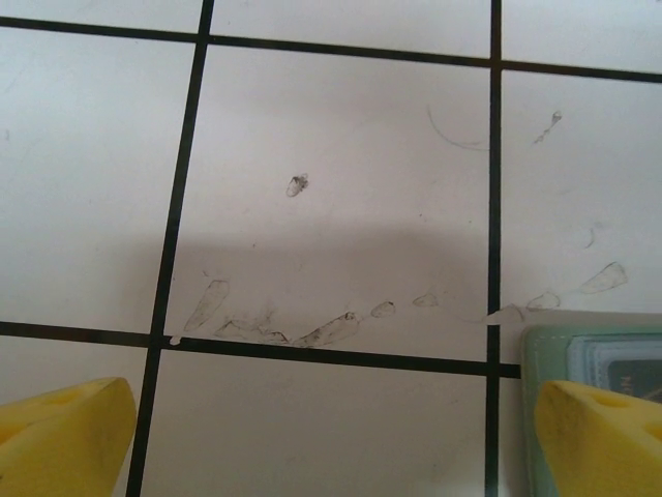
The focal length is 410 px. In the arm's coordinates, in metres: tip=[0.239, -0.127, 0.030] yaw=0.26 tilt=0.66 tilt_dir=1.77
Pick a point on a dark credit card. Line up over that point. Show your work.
Dark credit card: at (637, 378)
Going straight down, the gripper lands at: (330, 385)
Gap right in the image: about 0.087 m
Gap up in the image: about 0.003 m
Image right, in the arm's axes = (cos(yaw), sin(yaw)) = (cos(0.26), sin(0.26)) = (0.966, 0.257)
Image up, in the arm's axes = (-sin(yaw), cos(yaw)) = (-0.257, 0.966)
Move = gap right * image right + gap up * image up = 0.087 * (0.966, 0.257) + 0.003 * (-0.257, 0.966) = (0.083, 0.025) m
New position = tip + move = (0.239, -0.127) + (0.083, 0.025) = (0.322, -0.102) m
Length of the move = sqrt(0.083^2 + 0.025^2) = 0.087 m
Lined up before moving (within 0.02 m)? 0.087 >= 0.02, so no
